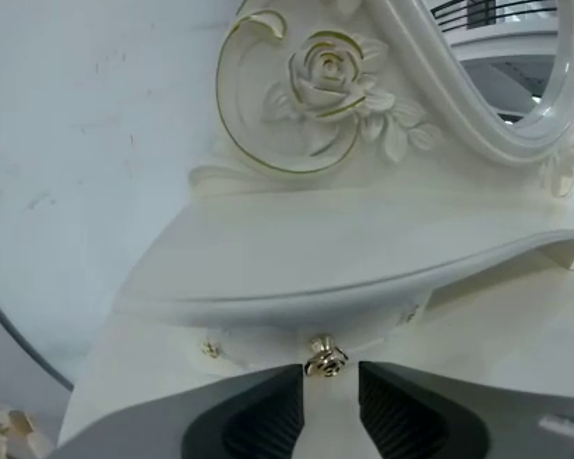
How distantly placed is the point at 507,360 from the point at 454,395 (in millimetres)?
161

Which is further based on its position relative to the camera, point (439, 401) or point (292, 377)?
point (292, 377)

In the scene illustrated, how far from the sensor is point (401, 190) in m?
0.194

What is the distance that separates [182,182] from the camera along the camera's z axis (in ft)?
0.587

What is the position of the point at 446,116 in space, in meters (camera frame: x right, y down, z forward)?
(0.151, -0.121, 0.167)

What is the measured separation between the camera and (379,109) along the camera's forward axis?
16.5 cm

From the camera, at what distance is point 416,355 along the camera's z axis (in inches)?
5.14

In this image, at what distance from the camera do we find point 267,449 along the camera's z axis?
60 millimetres

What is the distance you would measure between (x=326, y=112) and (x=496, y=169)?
242 mm

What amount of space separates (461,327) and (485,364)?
44mm

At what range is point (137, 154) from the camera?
0.172m

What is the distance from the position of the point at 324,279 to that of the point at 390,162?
6.23 inches

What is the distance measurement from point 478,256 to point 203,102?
0.708 ft

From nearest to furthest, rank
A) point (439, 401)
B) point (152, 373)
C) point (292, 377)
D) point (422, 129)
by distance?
point (439, 401)
point (292, 377)
point (152, 373)
point (422, 129)

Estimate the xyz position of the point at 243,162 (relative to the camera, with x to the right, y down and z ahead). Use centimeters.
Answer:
(-3.5, -5.4, 17.2)

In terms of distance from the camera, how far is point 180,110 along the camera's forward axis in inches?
6.18

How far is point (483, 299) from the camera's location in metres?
0.172

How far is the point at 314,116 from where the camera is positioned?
16.0 cm

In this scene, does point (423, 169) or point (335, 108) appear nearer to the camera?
point (335, 108)

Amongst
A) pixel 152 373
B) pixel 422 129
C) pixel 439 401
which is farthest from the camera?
pixel 422 129

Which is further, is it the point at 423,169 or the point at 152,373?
the point at 423,169

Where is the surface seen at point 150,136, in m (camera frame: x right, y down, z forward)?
(-0.117, -0.082, 0.166)

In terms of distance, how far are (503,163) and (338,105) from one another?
0.793 feet
